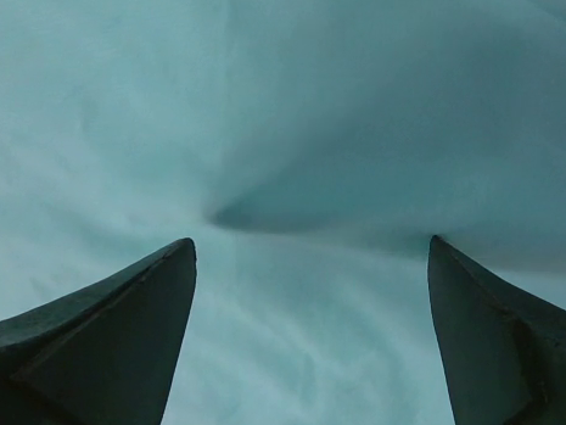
### Need the closer of the cloth at pixel (171, 49) and the spot at pixel (116, 284) to the camera.
the spot at pixel (116, 284)

### What's nearer the camera in this picture, the spot at pixel (364, 361) or the spot at pixel (129, 74)?
the spot at pixel (129, 74)

### Estimate the depth separation of the spot at pixel (160, 152) relative to the spot at pixel (293, 62). No need to be exact.
1 inch

### the camera and the spot at pixel (296, 400) more than 20 inches apart? Yes or no?
no

### If I'm looking through this camera, how far away is the spot at pixel (446, 171)? No need to be exact.
6 inches

